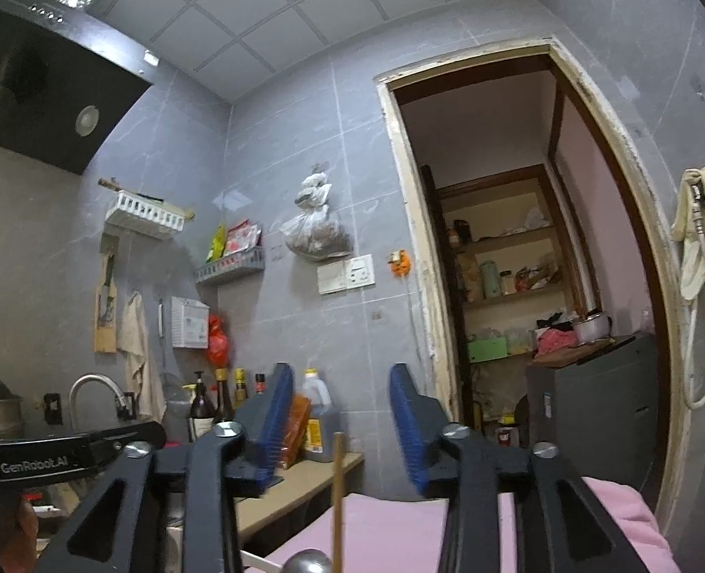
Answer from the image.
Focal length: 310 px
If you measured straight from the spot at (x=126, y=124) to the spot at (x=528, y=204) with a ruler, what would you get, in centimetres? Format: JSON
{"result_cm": 235.6}

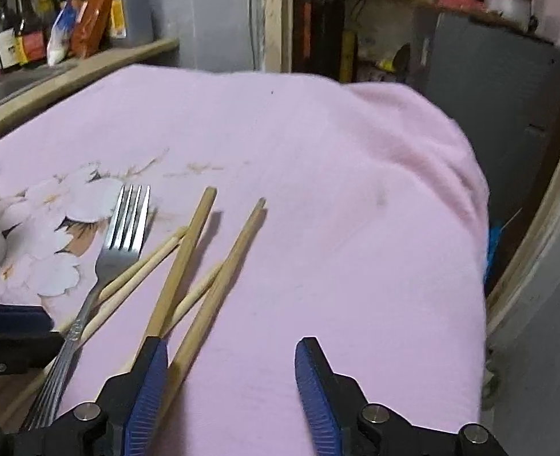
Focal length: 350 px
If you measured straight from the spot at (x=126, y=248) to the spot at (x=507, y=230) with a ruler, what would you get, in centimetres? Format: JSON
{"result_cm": 108.0}

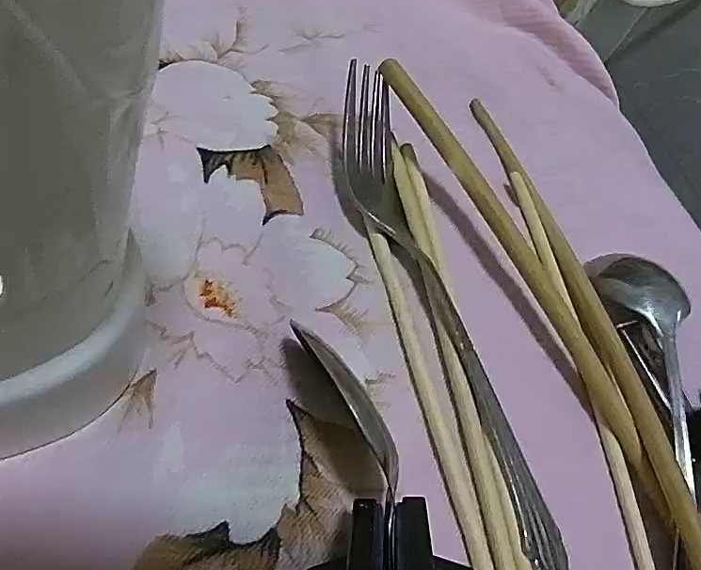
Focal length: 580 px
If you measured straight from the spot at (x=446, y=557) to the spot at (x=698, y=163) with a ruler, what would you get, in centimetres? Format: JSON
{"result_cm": 83.8}

